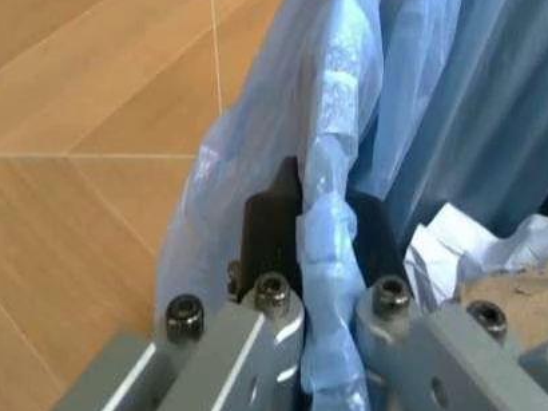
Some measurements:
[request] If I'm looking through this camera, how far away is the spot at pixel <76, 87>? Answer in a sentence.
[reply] Relative to the camera, the spot at pixel <76, 87> sits at a depth of 0.607 meters.
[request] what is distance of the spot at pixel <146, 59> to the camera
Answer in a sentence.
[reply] By my estimate, the spot at pixel <146, 59> is 0.654 meters from the camera.
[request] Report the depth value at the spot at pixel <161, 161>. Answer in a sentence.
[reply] From the lens, the spot at pixel <161, 161> is about 0.586 meters away.
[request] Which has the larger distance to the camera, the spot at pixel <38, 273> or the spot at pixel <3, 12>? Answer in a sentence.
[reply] Between the spot at pixel <38, 273> and the spot at pixel <3, 12>, the more distant from the lens is the spot at pixel <3, 12>.
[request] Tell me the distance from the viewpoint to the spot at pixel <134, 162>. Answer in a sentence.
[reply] Along the camera's viewing axis, the spot at pixel <134, 162> is 0.577 meters out.
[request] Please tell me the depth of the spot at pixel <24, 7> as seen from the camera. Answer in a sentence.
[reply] The range from the camera to the spot at pixel <24, 7> is 0.648 meters.
